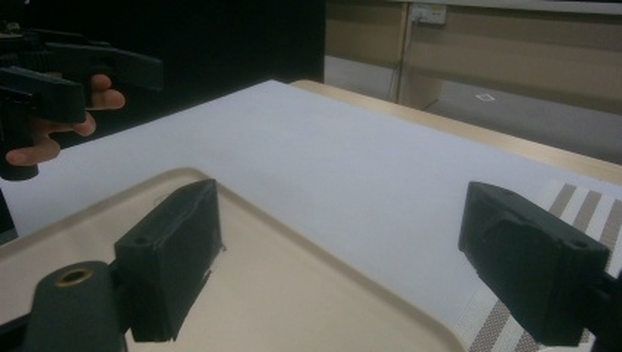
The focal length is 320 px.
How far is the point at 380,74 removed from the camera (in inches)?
119.37

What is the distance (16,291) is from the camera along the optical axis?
0.890ft

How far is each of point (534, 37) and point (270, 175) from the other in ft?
5.369

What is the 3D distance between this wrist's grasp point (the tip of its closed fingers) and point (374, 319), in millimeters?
169

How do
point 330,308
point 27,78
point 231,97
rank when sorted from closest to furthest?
point 27,78
point 330,308
point 231,97

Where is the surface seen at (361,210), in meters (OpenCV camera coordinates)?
(0.056, 0.038, 0.349)

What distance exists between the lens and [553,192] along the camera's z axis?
0.362 m

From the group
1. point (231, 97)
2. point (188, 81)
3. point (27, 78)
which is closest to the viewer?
point (27, 78)

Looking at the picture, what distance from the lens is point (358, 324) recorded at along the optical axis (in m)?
0.237

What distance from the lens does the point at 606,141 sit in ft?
6.157

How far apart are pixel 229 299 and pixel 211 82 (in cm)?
74.3

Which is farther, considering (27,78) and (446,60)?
(446,60)

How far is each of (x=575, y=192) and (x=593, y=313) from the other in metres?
0.388

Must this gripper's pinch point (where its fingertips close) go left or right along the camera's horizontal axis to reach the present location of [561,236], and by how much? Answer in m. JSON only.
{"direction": "right", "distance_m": 0.041}

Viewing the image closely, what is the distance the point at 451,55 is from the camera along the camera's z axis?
1.737 metres

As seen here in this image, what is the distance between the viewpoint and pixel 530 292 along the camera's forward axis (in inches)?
2.72

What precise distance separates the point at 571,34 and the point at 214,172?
5.536 feet

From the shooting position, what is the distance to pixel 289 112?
1.858 ft

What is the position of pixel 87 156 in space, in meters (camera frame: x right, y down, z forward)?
(-0.324, -0.028, 0.460)

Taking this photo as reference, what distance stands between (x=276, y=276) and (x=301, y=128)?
0.954 ft

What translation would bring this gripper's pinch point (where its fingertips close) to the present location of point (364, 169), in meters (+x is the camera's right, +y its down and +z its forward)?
(0.061, -0.015, 0.302)

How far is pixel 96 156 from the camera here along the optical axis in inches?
18.08

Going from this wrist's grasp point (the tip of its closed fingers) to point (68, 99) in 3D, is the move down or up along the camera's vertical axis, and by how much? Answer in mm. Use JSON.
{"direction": "up", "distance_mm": 49}

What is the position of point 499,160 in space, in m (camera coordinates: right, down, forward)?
(0.250, -0.020, 0.419)

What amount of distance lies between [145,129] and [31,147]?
0.278 m

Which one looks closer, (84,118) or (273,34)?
(84,118)

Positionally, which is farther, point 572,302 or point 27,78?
point 27,78
